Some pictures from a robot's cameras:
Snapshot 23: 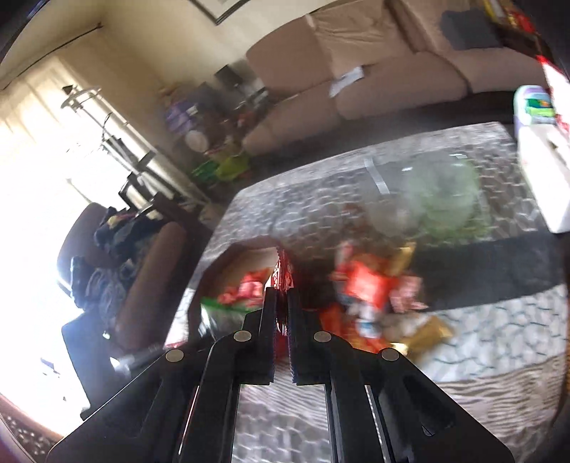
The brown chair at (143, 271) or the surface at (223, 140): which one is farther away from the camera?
The surface at (223, 140)

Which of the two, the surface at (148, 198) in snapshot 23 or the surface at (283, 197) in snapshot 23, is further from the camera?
The surface at (148, 198) in snapshot 23

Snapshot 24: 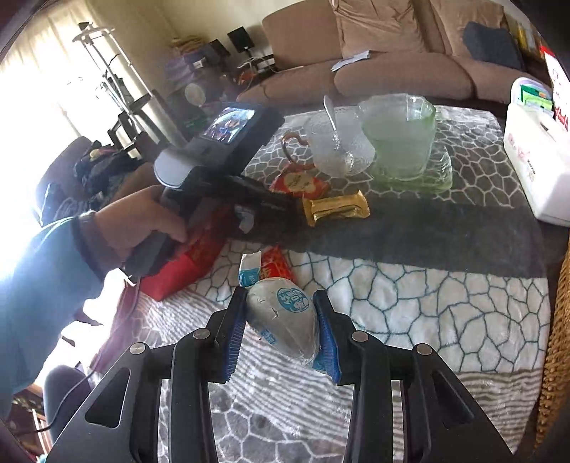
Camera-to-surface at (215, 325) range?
Roughly 87 mm

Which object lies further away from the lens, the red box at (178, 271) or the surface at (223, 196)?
The red box at (178, 271)

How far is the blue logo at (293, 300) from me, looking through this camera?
Roughly 110 mm

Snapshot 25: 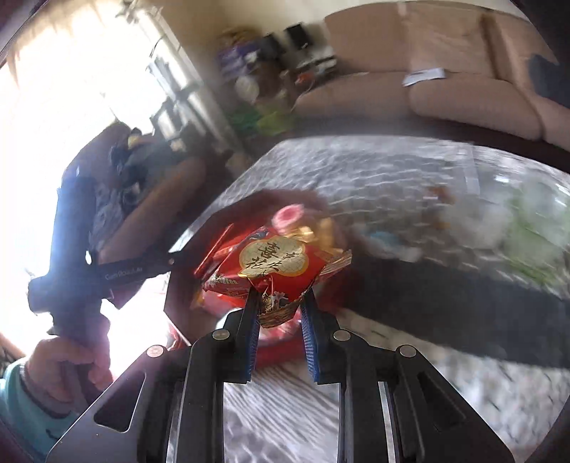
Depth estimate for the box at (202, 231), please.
Roughly 370 mm

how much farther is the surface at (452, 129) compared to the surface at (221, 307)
Roughly 313 mm

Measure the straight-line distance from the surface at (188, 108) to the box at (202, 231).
Roughly 1489 mm

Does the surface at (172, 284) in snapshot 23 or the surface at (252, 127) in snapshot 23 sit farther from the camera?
The surface at (252, 127) in snapshot 23

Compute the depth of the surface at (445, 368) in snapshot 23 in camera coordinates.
Roughly 171 mm

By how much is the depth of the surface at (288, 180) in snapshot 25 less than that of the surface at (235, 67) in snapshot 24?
978 mm

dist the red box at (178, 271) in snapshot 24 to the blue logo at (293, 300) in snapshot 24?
Roughly 228 mm

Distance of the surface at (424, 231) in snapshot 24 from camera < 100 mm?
No

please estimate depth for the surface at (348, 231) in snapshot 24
Roughly 248 mm

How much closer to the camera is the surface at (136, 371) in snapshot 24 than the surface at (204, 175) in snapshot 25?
927 mm

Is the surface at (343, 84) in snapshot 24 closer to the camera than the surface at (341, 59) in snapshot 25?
Yes

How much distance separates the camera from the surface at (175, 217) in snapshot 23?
Roughly 1071 mm

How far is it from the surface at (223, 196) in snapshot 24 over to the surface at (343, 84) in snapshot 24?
Roughly 933 mm

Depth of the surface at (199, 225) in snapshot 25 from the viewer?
Roughly 523 mm

